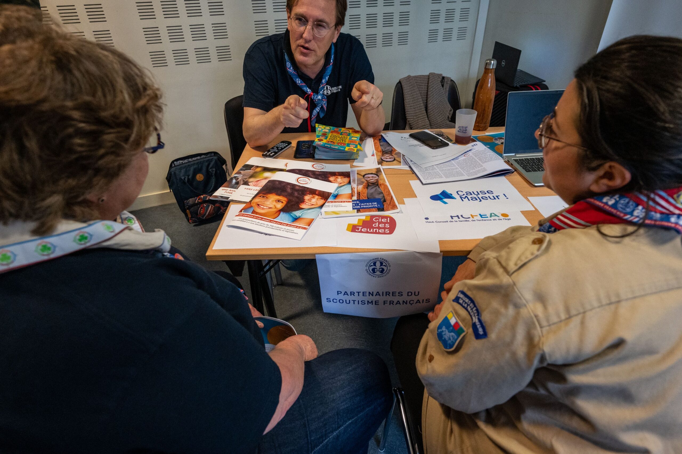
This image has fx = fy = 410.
- estimated width of the black backpack: 29cm
- the copper water bottle actual length: 24cm
- the copper water bottle grasp width: 6cm
- the copper water bottle depth from viewpoint: 136cm
